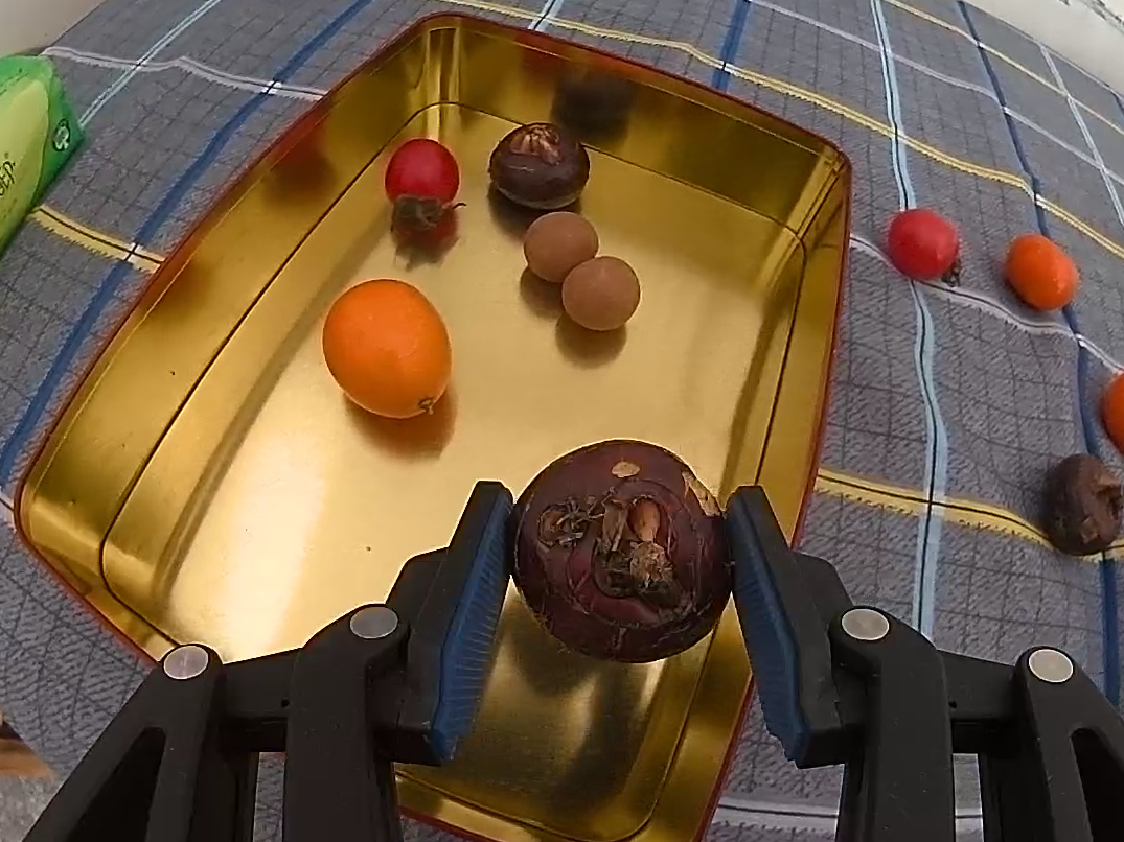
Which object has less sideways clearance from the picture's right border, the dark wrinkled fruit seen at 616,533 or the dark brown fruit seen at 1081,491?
the dark brown fruit
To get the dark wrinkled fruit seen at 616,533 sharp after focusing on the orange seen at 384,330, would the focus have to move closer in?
yes
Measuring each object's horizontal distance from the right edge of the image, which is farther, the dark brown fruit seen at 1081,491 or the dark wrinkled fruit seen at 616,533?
the dark wrinkled fruit
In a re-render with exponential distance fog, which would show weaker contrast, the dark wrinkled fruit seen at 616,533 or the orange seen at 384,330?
the orange
